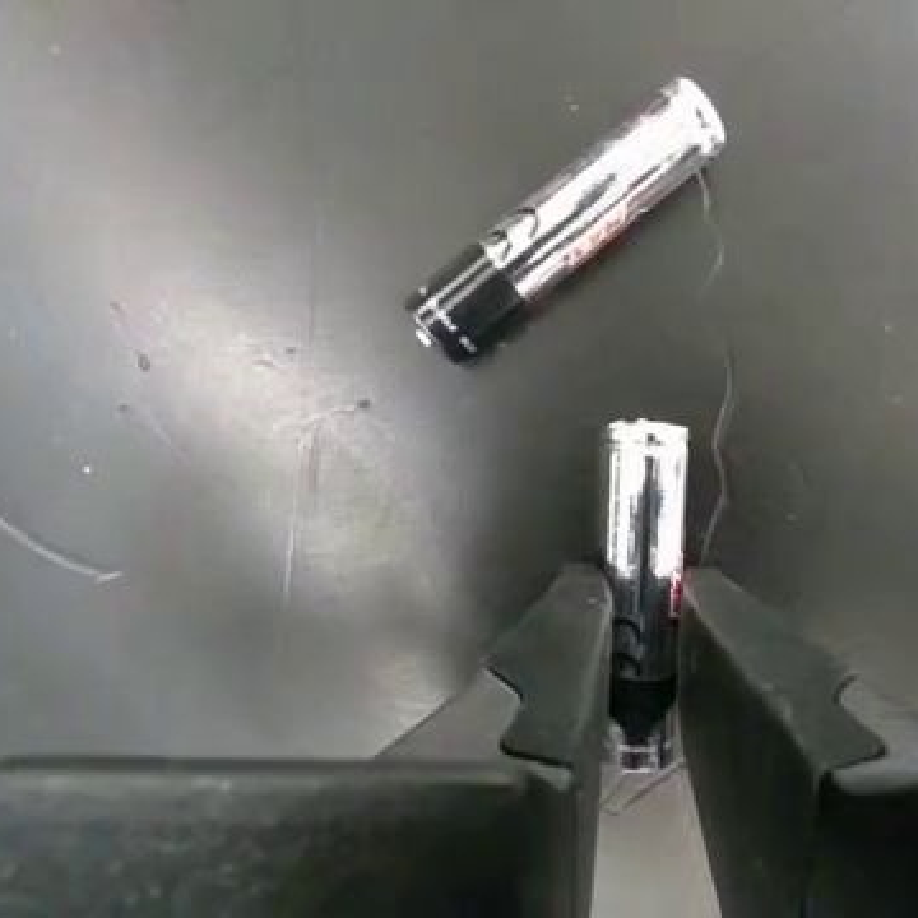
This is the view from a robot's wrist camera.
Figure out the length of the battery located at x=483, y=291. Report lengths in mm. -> My estimate is 40 millimeters.
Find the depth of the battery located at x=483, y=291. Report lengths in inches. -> 3.4 inches from the camera.
